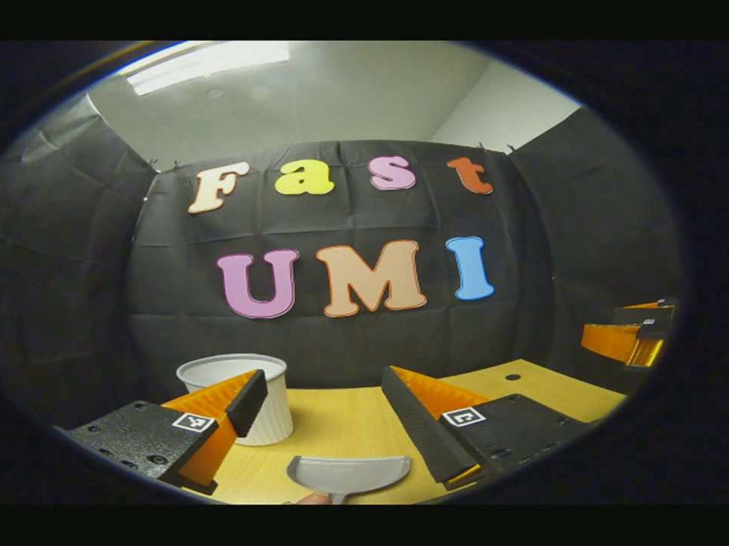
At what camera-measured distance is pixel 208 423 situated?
0.059 metres

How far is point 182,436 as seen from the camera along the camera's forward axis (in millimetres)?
45

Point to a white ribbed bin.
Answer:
[272, 417]

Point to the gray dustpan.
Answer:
(350, 475)

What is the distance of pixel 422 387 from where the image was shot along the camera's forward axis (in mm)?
111

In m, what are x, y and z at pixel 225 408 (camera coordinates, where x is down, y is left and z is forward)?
(0.070, 0.059, 0.080)

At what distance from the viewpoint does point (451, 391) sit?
0.338ft

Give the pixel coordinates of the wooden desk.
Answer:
(336, 425)

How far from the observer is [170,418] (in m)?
0.053

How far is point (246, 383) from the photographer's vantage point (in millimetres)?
108

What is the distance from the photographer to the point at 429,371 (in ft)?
1.800

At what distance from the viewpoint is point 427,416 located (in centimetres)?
8.2
